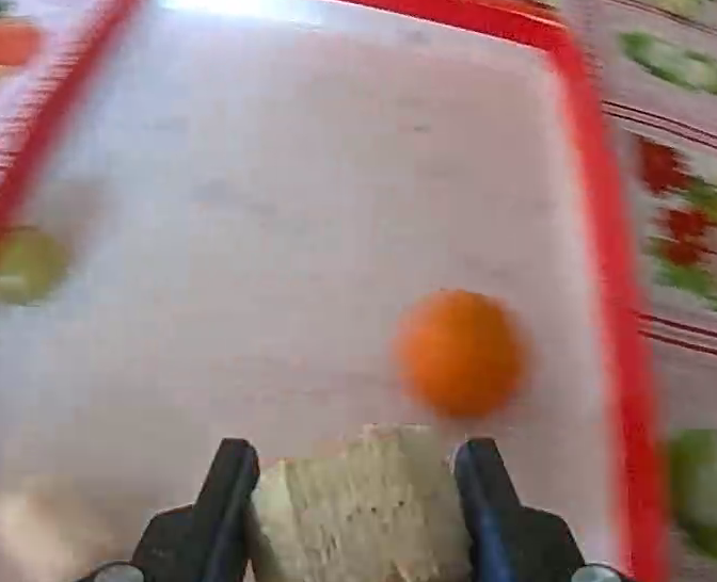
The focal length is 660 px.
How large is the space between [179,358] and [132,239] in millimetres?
49

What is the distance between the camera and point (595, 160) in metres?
0.227

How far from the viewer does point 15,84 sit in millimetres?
244

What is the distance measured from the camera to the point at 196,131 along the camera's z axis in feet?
0.792

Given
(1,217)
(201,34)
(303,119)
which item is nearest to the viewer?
(1,217)

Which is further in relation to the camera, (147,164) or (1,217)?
(147,164)

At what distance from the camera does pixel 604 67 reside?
31.0 cm

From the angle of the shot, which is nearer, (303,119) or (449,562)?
(449,562)

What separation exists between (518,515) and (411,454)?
0.063 feet

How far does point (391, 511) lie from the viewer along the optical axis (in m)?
0.093

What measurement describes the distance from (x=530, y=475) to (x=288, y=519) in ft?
0.359

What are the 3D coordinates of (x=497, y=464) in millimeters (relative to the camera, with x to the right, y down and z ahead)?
(23, 29, 106)

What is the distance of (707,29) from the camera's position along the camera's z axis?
1.173ft

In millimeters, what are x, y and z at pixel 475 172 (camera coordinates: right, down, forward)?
(45, -46, 249)

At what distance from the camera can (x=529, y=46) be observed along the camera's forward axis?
28.6 centimetres

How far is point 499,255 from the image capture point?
0.744 feet

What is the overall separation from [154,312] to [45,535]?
8.1 cm
